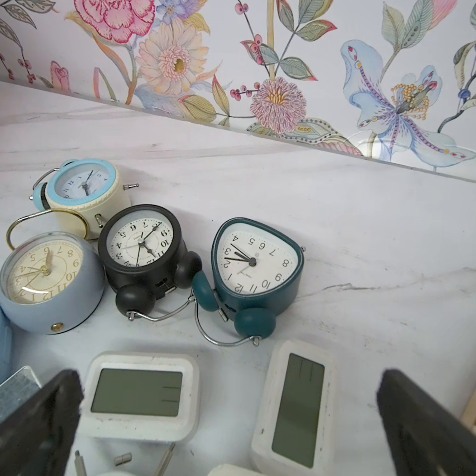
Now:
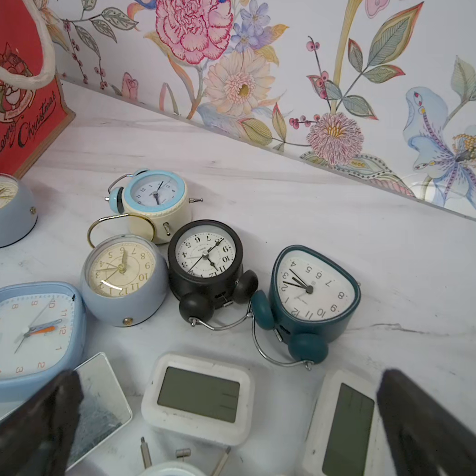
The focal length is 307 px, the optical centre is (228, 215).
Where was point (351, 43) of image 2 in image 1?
[279, 0]
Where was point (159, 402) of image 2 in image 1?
[93, 409]
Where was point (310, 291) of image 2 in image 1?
[253, 263]
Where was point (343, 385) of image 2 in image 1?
[291, 356]
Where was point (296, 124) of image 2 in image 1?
[238, 95]
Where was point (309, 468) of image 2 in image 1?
[259, 449]
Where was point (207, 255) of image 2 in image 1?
[144, 242]
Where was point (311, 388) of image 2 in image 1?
[263, 363]
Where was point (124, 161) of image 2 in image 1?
[55, 155]
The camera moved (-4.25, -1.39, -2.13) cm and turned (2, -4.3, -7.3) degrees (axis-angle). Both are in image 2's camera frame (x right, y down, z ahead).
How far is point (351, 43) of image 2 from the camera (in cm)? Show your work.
Same point in image 1: (279, 0)
Lens distortion: small, but non-square pixels can throw off triangulation
Estimated depth ≈ 43.0 cm
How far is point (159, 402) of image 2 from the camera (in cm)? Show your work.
Same point in image 1: (93, 409)
Lens distortion: small, but non-square pixels can throw off triangulation
Estimated depth ≈ 24.9 cm
